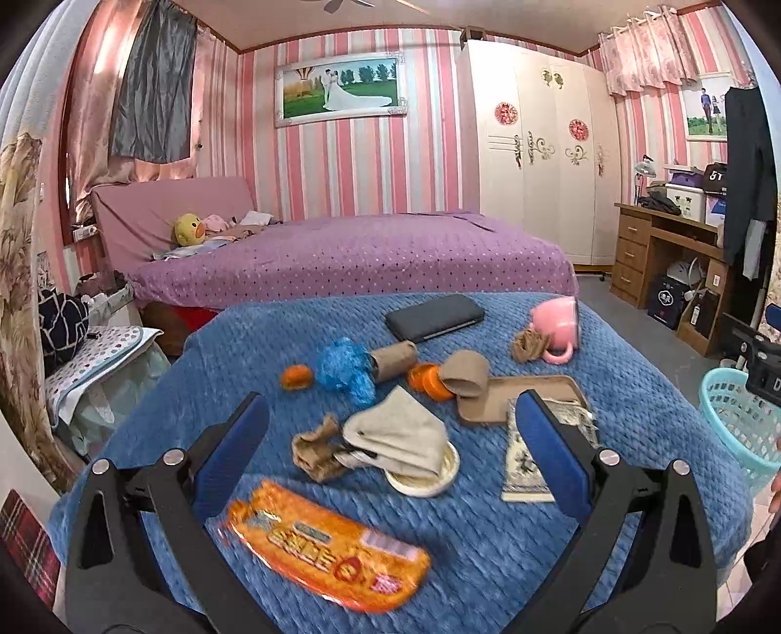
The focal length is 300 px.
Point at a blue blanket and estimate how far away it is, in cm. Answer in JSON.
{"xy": [492, 551], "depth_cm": 14.9}
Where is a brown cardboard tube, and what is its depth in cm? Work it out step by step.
Position in the image: (394, 360)
Edge pixels: (389, 345), (398, 375)
Span in the image = sqrt((398 - 389)**2 + (375 - 345)**2) = 31 px
Real span ~ 3.5 cm
Depth = focal length * real span / span in the image = 300 * 3.5 / 31 = 33.9 cm
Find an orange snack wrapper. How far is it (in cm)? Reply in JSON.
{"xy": [345, 562], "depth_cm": 14.5}
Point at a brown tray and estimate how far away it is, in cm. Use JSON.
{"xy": [489, 408], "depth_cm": 29.3}
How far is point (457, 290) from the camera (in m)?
1.099
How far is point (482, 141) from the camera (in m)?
2.079
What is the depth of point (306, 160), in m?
2.678
